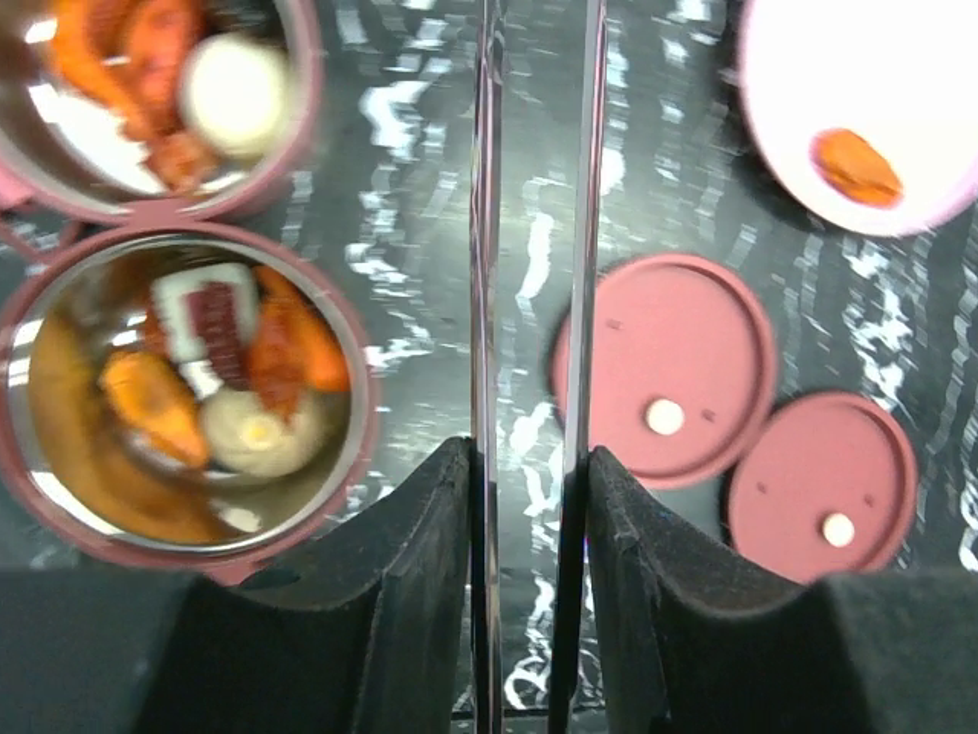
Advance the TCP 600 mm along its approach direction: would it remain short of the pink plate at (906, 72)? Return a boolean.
False
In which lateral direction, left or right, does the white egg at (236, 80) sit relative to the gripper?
My answer: left.
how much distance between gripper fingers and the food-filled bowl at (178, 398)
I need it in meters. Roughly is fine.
0.25 m, roughly.
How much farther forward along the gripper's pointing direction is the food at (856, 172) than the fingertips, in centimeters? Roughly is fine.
Looks like 27 cm.
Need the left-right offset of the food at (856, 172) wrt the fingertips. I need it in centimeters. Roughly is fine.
Approximately 20 cm to the right.
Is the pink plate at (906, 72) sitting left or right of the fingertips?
Right, I think.
